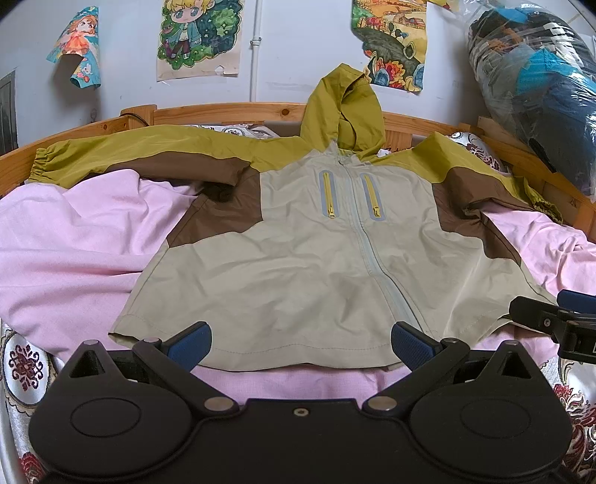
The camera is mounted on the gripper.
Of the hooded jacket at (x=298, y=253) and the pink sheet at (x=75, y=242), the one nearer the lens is the pink sheet.
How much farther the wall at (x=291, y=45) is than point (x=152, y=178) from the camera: 296mm.
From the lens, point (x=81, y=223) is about 259mm away.
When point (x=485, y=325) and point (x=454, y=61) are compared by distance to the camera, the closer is point (x=485, y=325).
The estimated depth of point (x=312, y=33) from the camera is 651mm.
